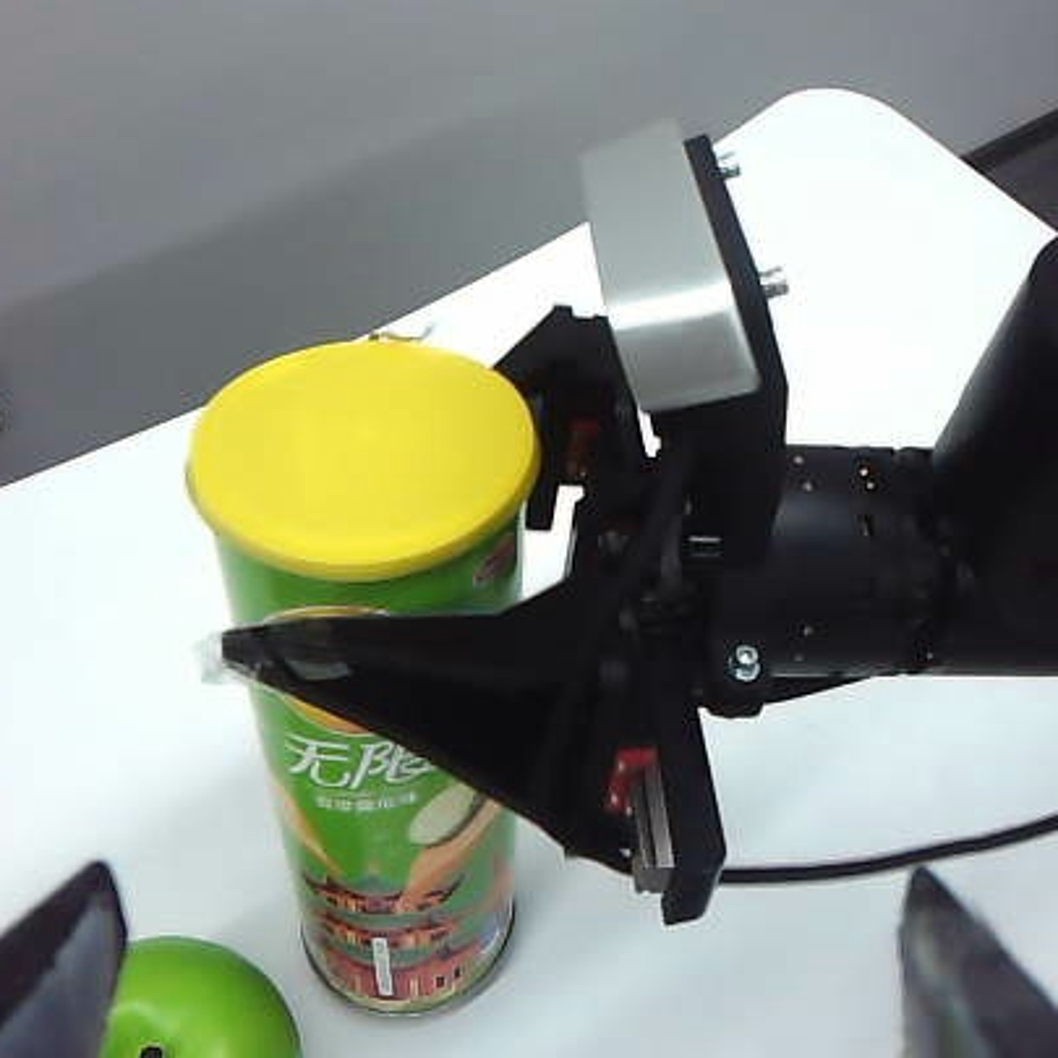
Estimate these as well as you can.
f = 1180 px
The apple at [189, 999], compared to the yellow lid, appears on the left side in the image.
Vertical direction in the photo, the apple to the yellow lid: up.
